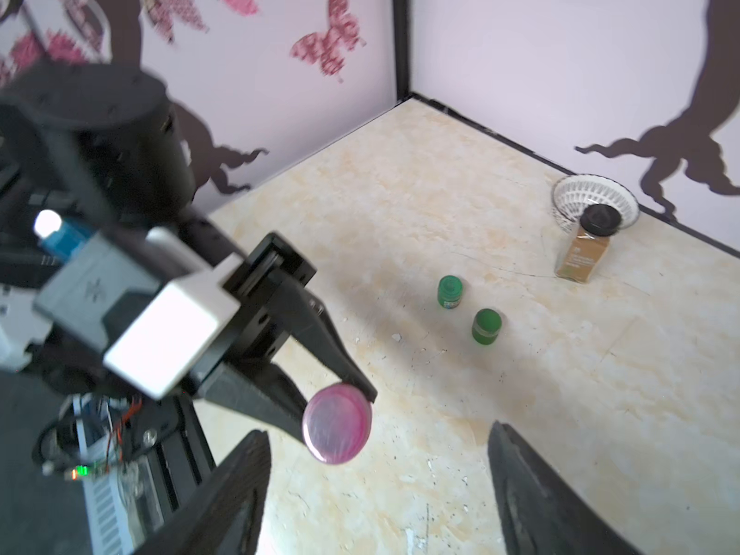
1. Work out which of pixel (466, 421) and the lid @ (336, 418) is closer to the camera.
lid @ (336, 418)
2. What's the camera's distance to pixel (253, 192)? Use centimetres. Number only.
66.4
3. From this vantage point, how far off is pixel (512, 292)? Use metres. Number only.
0.455
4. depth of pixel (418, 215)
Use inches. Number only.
22.4
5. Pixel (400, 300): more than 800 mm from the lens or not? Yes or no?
no
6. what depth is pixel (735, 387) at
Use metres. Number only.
0.350
